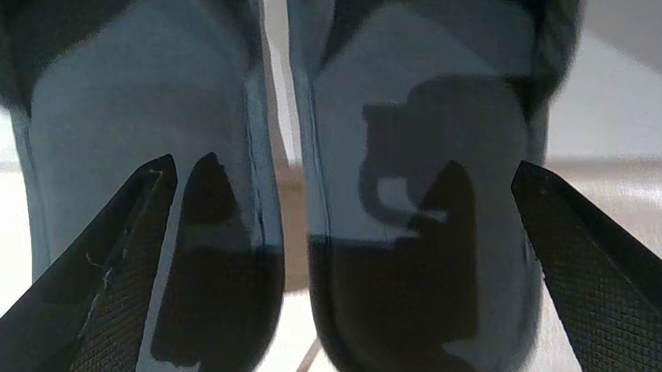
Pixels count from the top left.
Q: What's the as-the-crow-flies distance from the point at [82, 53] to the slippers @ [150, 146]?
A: The distance of the point at [82, 53] from the slippers @ [150, 146] is about 1.4 in.
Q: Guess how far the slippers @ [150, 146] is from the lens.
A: The estimated depth of the slippers @ [150, 146] from the camera is 5.0 in.
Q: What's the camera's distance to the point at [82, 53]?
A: Looking through the camera, the point at [82, 53] is about 5.1 in away.
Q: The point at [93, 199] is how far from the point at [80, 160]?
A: The estimated distance from the point at [93, 199] to the point at [80, 160] is 0.5 in.
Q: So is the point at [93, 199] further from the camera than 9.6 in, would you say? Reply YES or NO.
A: NO
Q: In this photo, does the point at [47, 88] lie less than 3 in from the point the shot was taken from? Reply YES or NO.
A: NO
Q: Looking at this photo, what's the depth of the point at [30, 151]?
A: The z-distance from the camera to the point at [30, 151] is 5.0 in.
